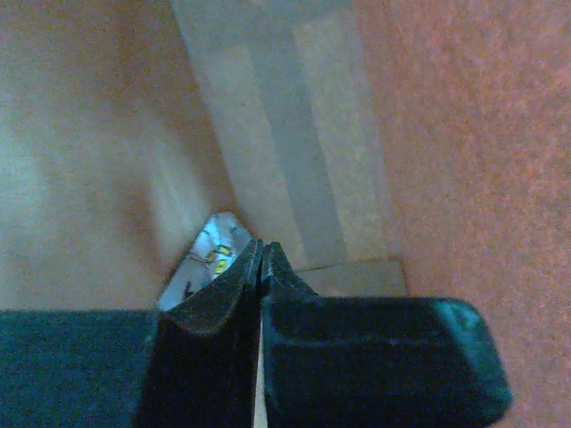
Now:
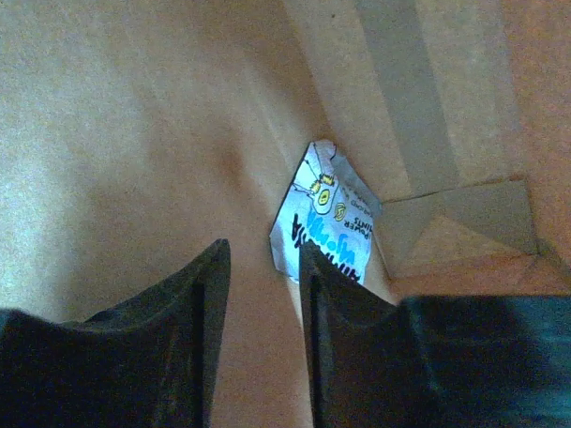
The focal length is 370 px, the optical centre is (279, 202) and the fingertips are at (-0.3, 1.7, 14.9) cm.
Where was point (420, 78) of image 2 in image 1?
[315, 165]
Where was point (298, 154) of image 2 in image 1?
[198, 224]
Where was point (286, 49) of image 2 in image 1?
[198, 129]
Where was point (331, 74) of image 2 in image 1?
[238, 154]
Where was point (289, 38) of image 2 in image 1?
[201, 120]
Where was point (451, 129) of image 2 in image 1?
[340, 211]
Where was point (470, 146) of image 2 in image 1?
[356, 227]
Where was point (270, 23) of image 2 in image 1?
[184, 105]
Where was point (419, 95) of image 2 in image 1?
[314, 180]
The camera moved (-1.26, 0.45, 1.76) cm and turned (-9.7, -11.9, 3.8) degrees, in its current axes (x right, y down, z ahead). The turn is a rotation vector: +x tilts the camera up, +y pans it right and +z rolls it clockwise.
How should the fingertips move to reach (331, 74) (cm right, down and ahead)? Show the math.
In image 1: (238, 154)
Lens distortion: small
Without the rotation = (238, 154) rotated by (9.7, 11.9, -3.8) degrees = (310, 89)
Shift in x = 310 - 331 = -21 px
Pixels from centre = 310 - 279 = 31 px
Depth = (focal length × move right - pixels from centre × move ahead) / shift = (370 × (-1.26) - 31 × 1.76) / (-21) = (-466.2 - 54.56) / (-21) = -520.76 / (-21) = 24.8 cm
Right of the camera = (x - centre x) × depth / focal length = (331 - 279) × 24.8 / 370 = 3.5 cm
Down from the camera = (y - centre y) × depth / focal length = (74 - 202) × 24.8 / 370 = -8.6 cm
Offset = (right, down, depth) - fingertips = (3.5, -8.6, 24.8) - (-0.3, 1.7, 14.9) = (3.8, -10.3, 9.9) cm
Is that point where the fingertips would close? no
